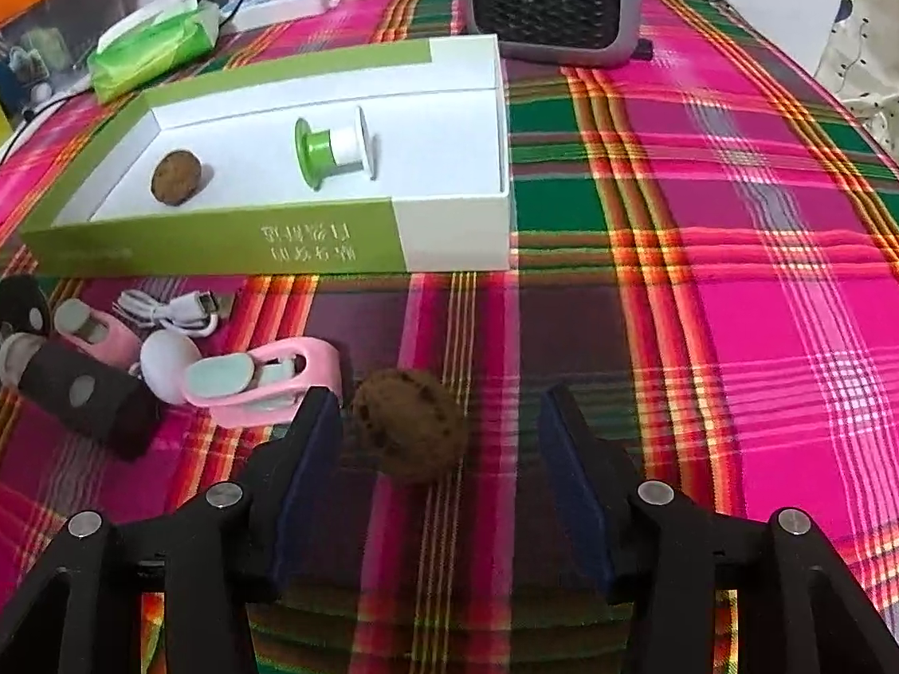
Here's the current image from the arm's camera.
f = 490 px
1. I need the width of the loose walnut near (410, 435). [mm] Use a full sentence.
For the loose walnut near (410, 435), the width is 32 mm.
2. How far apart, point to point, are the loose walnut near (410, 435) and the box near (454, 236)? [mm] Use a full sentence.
The actual distance between the loose walnut near (410, 435) and the box near (454, 236) is close to 73 mm.
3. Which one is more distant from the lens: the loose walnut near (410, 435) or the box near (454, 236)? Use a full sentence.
Seen from the camera, of the loose walnut near (410, 435) and the box near (454, 236) the further one is the box.
